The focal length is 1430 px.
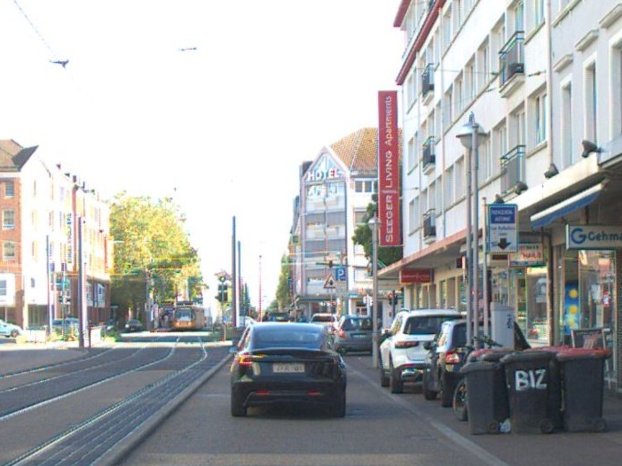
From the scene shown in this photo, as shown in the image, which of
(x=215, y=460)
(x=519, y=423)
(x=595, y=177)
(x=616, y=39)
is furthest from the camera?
(x=616, y=39)

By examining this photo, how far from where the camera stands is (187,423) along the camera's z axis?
20710 mm

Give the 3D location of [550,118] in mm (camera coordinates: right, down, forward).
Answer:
(5646, -2581, 33987)

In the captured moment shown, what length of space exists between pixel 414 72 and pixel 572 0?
119 ft

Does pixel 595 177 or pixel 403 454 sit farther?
pixel 595 177

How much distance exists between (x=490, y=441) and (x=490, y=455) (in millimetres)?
1593

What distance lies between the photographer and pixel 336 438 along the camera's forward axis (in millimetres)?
18140

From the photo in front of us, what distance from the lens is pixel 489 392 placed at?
1916 cm

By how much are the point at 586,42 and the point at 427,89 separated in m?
28.8

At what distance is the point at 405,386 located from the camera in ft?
98.8

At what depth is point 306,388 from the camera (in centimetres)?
2175

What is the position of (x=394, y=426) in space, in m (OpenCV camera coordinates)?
(1.18, 2.61, 20.13)

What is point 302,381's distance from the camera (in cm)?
2178

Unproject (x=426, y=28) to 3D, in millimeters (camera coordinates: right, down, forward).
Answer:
(4797, -8071, 59948)

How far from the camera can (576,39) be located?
31337 mm

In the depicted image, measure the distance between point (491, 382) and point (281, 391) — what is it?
388 centimetres

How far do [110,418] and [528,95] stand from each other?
1966 centimetres

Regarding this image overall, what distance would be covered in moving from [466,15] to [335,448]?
34.3 m

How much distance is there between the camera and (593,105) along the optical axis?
99.1 ft

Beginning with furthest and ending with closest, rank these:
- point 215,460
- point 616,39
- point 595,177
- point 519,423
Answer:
point 616,39
point 595,177
point 519,423
point 215,460

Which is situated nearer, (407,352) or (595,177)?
(595,177)

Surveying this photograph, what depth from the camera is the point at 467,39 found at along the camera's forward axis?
160 ft

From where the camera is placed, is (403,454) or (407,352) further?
(407,352)
